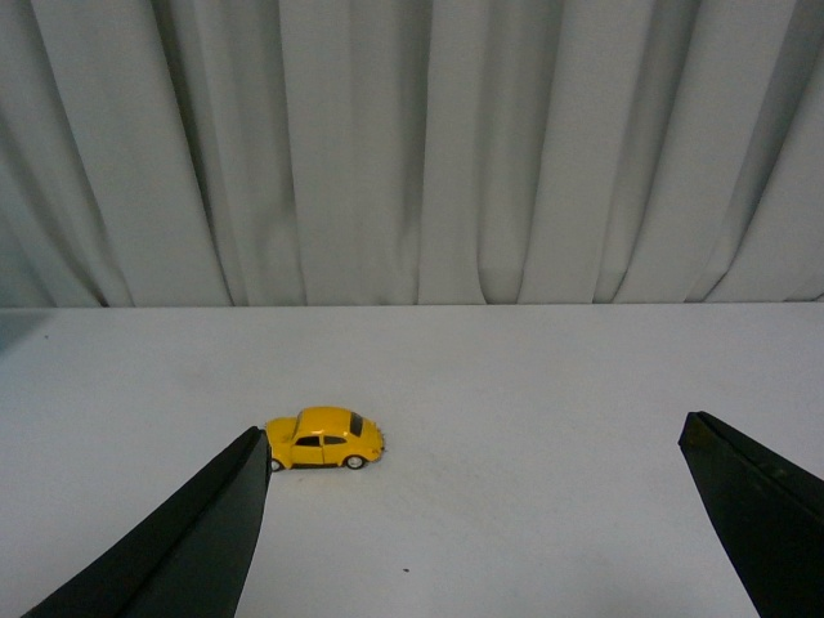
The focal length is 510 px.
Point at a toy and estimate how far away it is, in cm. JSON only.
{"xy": [327, 437], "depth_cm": 39.5}
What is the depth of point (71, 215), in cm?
58.3
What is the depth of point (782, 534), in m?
0.074
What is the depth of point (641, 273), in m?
0.625
